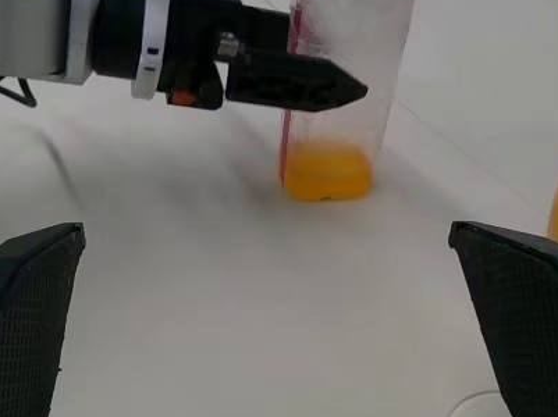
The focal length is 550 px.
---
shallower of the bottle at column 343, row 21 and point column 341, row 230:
the bottle at column 343, row 21
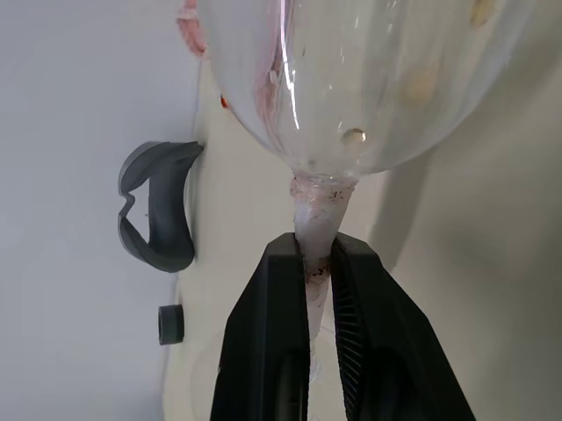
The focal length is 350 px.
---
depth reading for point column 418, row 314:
6.6 cm
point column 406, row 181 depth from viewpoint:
12.3 cm
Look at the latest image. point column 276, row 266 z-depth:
7.5 cm
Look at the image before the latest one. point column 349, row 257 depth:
30.4 cm
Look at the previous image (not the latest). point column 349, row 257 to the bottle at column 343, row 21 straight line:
12.3 cm
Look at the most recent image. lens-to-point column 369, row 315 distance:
6.4 cm
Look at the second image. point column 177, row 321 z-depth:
54.7 cm
